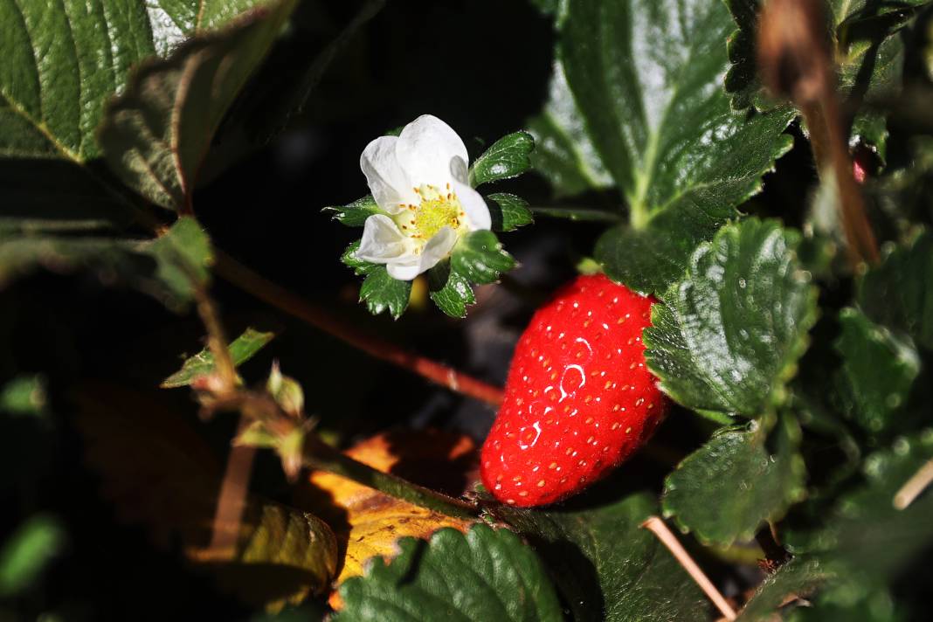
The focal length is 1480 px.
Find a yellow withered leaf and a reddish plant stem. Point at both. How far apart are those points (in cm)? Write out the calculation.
Yellow withered leaf: pixel (385, 512), depth ≈ 22.3 cm
Reddish plant stem: pixel (352, 333), depth ≈ 22.9 cm
Gap across the image ≈ 2.7 cm
Depth gap = 22.9 − 22.3 = 0.6 cm
Straight-line distance = √(gap across the image² + depth gap²) = √(2.7² + 0.6²) = 2.8 cm
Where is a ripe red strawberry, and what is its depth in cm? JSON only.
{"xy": [574, 396], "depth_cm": 21.5}
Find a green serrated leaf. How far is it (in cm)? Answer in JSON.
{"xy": [735, 322], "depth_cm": 19.7}
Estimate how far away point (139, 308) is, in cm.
27.0
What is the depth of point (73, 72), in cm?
21.9
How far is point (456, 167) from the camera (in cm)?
21.0
